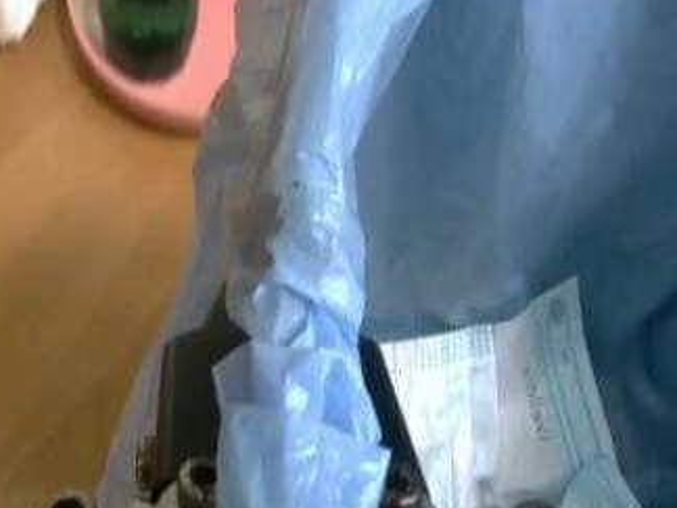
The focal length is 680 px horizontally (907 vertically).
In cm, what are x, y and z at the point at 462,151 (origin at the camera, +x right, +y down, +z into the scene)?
(3.7, -2.3, 22.2)

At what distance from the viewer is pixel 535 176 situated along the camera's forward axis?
0.222 metres

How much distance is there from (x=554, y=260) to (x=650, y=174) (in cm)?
3.5

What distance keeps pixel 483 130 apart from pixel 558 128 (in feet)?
0.067

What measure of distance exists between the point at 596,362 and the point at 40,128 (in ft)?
1.321

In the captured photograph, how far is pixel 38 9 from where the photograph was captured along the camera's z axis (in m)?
0.517

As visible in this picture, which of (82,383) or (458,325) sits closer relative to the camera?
(458,325)

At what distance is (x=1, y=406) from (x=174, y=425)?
0.349 metres

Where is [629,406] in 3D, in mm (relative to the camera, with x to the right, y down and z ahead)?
(101, 41, 261)

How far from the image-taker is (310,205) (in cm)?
9.8

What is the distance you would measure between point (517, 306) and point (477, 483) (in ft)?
0.161

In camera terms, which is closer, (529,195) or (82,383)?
(529,195)

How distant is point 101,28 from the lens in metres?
0.510

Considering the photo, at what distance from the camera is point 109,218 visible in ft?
1.556

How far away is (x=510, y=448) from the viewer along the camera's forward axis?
251 mm

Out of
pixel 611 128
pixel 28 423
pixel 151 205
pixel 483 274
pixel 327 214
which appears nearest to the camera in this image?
pixel 327 214

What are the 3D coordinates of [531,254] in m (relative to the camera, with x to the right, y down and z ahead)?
(0.063, 0.001, 0.244)

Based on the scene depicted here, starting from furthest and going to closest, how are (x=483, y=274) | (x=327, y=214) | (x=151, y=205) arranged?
(x=151, y=205) → (x=483, y=274) → (x=327, y=214)

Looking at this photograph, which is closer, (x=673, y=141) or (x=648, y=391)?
(x=673, y=141)

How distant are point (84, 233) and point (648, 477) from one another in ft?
1.191

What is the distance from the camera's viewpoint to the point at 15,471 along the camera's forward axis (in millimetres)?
384

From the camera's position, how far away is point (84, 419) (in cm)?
41.1

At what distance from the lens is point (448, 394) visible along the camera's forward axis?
24.9 cm
